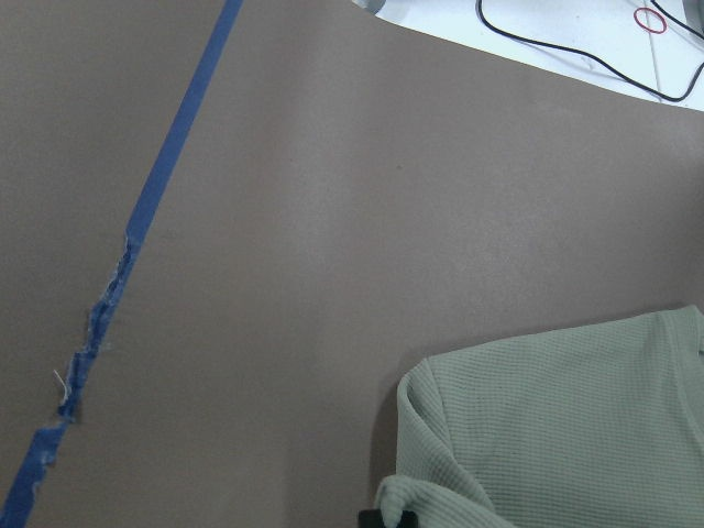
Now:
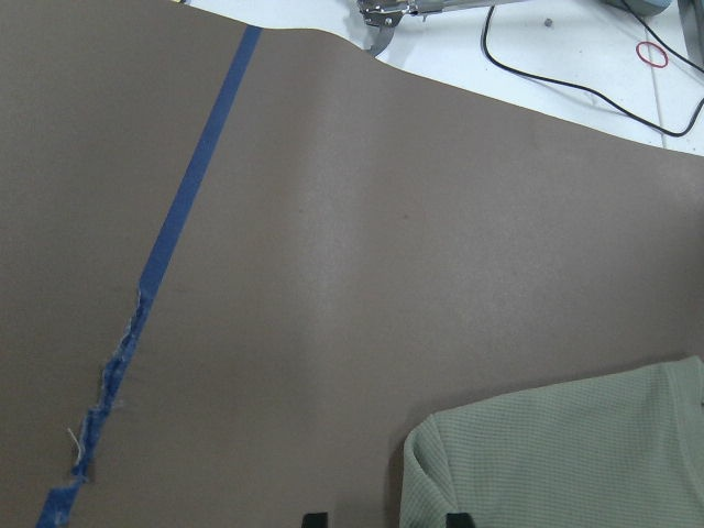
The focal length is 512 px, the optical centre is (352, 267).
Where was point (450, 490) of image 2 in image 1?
[445, 430]
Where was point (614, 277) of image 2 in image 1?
[611, 228]
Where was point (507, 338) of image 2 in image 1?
[502, 286]
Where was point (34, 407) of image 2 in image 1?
[20, 349]
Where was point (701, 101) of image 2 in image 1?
[700, 67]
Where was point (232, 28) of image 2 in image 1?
out of view
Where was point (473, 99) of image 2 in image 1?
[467, 53]
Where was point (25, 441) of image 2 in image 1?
[11, 382]
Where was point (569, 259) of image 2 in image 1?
[565, 209]
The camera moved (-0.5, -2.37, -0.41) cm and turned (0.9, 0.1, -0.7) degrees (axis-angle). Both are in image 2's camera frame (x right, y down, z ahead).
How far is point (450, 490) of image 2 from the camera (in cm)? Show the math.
In image 1: (445, 430)
Lens distortion: small
Without the rotation = (445, 430) rotated by (-0.9, -0.1, 0.7) degrees = (442, 440)
Disparity in y = 440 − 490 = -50 px
Pixels from centre = 440 − 267 = 173 px
Depth = (focal length × move down − pixels from centre × move ahead) ÷ disparity = (512 × (-2.37) − 173 × (-0.41)) ÷ (-50) = (-1213.44 − (-70.93)) ÷ (-50) = -1142.51 ÷ (-50) = 22.9 cm
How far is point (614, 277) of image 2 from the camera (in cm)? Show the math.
In image 1: (611, 228)
Lens distortion: small
Without the rotation = (611, 228) rotated by (-0.9, -0.1, 0.7) degrees = (610, 239)
Disparity in y = 239 − 277 = -38 px
Pixels from centre = 239 − 267 = -28 px
Depth = (focal length × move down − pixels from centre × move ahead) ÷ disparity = (512 × (-2.37) − (-28) × (-0.41)) ÷ (-38) = (-1213.44 − 11.48) ÷ (-38) = -1224.92 ÷ (-38) = 32.2 cm
